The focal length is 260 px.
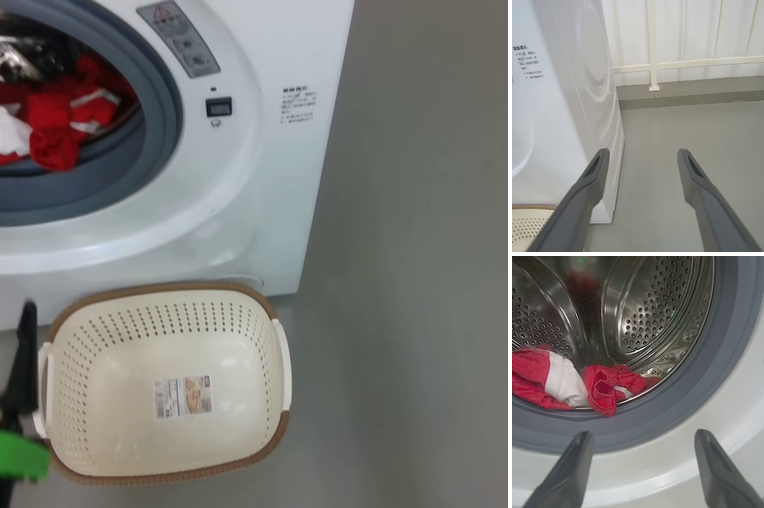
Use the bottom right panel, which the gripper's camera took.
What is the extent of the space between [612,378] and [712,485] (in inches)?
11.29

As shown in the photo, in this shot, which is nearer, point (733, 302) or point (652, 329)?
point (733, 302)

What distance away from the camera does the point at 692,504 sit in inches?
14.84

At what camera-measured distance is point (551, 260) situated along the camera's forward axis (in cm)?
54.2

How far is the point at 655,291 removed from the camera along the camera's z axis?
22.62 inches

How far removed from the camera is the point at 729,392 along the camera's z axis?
30.4 centimetres

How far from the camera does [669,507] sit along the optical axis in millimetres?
369

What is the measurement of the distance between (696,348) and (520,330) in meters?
0.452

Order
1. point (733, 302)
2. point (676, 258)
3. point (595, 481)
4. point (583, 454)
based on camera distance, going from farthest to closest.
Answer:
point (676, 258), point (595, 481), point (733, 302), point (583, 454)

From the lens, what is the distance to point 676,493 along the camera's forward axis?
0.354m

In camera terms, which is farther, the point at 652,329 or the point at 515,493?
the point at 652,329

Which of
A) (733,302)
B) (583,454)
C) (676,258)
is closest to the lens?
(583,454)

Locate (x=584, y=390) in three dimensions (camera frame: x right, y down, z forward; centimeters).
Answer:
(-7.3, 1.3, 35.7)

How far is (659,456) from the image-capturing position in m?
0.337

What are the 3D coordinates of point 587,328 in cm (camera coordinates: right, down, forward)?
(-11.4, -11.9, 60.6)

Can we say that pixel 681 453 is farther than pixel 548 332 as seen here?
No

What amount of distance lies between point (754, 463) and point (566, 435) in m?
0.262

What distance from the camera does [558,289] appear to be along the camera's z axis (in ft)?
1.871

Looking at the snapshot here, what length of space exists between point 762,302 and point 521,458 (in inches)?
12.44

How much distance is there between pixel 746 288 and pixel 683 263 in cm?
34.2

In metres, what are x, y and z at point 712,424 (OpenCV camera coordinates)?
(0.095, 0.055, 0.323)

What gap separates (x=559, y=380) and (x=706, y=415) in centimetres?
19.4

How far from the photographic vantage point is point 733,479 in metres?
0.075
